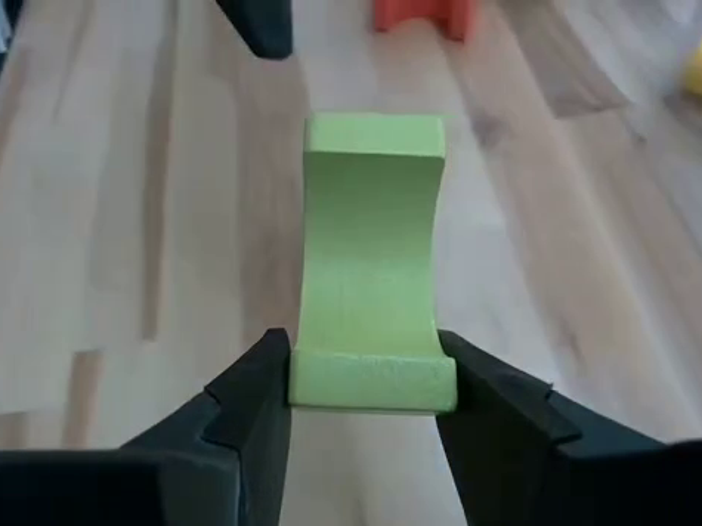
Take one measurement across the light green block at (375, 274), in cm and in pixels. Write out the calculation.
True span ≈ 5.8 cm
Endpoints: (372, 410), (380, 116)
Span in the image = √((380 − 372)² + (410 − 116)²) = 294 px
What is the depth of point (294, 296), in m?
0.232
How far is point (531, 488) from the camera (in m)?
0.064
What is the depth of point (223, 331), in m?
0.230
